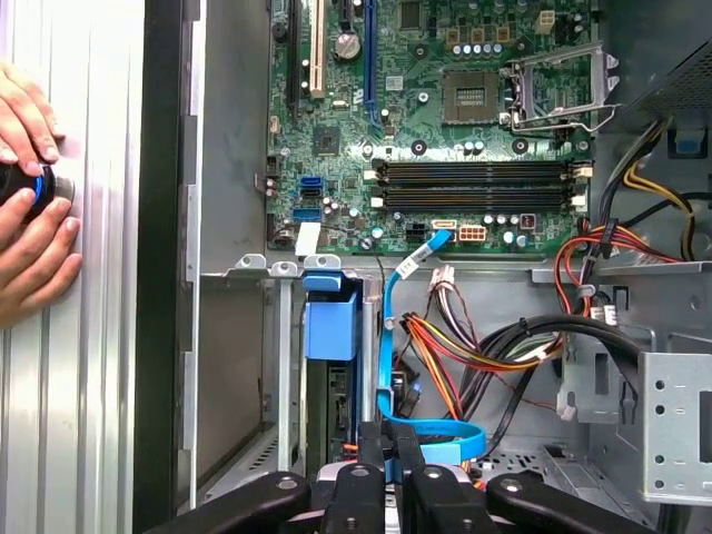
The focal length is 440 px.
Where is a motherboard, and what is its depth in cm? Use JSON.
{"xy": [426, 116], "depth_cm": 33.5}
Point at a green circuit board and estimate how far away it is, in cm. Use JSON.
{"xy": [329, 136], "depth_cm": 34.4}
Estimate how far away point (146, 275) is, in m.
0.195
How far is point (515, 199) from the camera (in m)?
0.319
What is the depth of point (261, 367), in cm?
35.6
